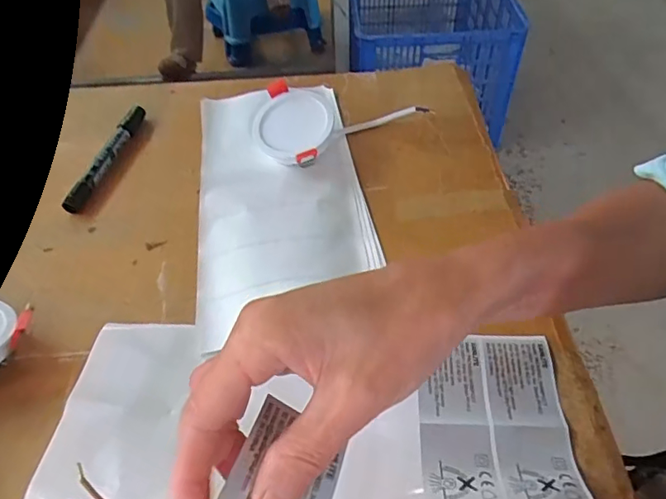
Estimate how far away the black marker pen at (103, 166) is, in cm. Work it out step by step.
Edge pixels: (141, 107), (68, 212)
True size across the view ≈ 11.7 cm
Size in pixels = √((141 − 68)² + (212 − 107)²) = 128 px
Focal length ≈ 530 px
Distance from the camera = focal length × true size ÷ size in pixels = 530 × 11.7 ÷ 128 = 48.4 cm
